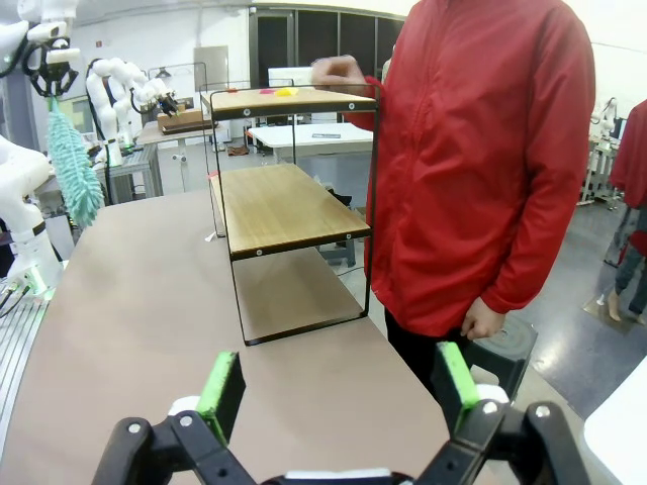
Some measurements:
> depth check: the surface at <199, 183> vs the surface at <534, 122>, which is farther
the surface at <199, 183>
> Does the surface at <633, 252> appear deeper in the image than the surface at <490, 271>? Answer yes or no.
yes
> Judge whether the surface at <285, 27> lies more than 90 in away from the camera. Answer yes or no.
yes
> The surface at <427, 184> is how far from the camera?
21.3 in
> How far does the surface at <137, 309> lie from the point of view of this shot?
23.9 in
